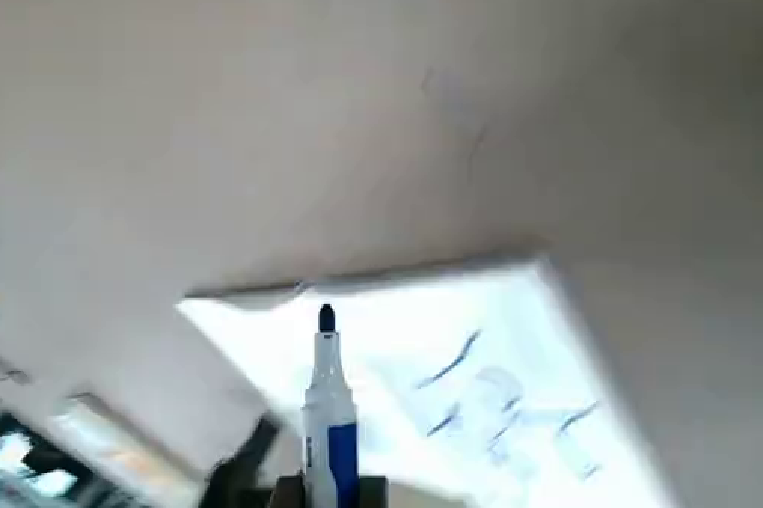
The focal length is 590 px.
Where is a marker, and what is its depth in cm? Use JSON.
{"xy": [330, 474], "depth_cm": 13.9}
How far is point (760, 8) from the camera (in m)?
0.14
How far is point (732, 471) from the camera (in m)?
0.28
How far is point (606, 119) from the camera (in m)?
0.18
